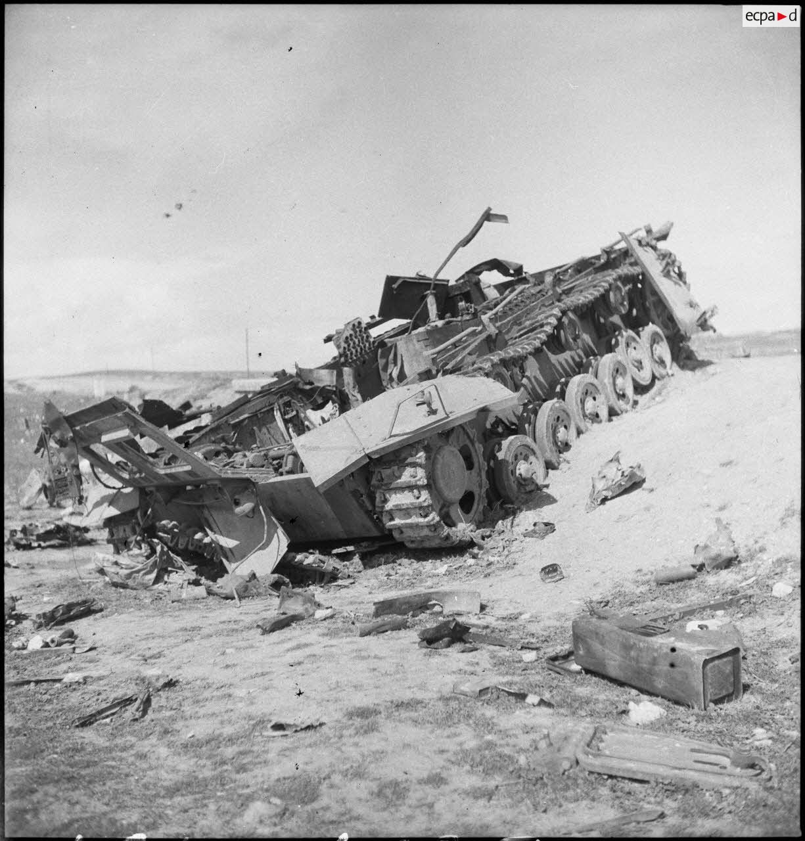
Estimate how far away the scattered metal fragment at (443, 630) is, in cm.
603.5
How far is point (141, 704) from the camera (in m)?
5.17
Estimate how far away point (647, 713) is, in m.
4.38
